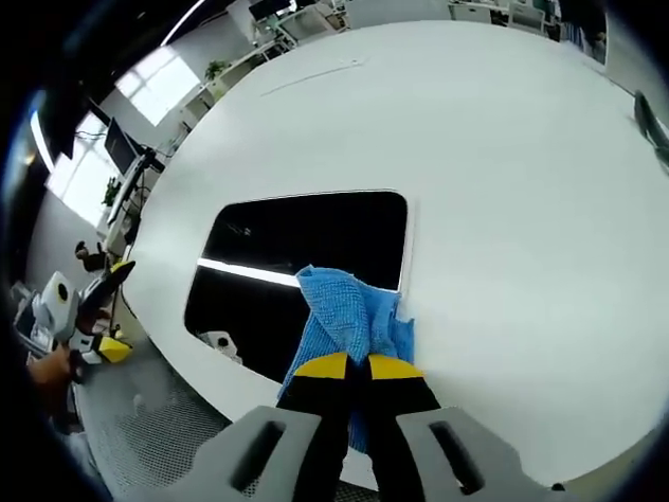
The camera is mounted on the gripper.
camera depth of the point at <511, 383> ... 0.086 meters
farther from viewpoint the point at <518, 187> vs the point at <202, 122> ... the point at <202, 122>
distance camera to the point at <502, 95> ... 0.174 meters
